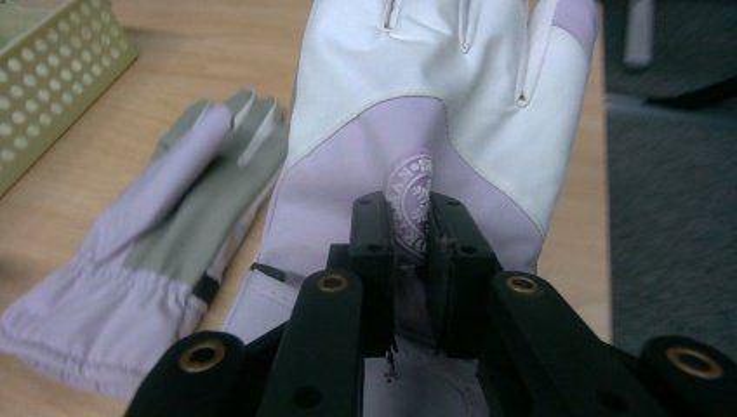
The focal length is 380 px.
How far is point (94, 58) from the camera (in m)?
0.375
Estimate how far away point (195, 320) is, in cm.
22.6
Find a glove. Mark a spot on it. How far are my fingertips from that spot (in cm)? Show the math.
Where the fingertips would meet: at (397, 230), depth ≈ 11.2 cm
Glove: at (92, 325), depth ≈ 21.1 cm
Ahead = object depth - fingertip depth = 21.1 - 11.2 = 9.9 cm
Right of the fingertips ≈ -16.4 cm
Down from the fingertips ≈ 6.0 cm
Distance = √(ahead² + right² + down²) = √(9.9² + (-16.4)² + 6.0²) = 20.1 cm
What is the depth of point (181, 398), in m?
0.049
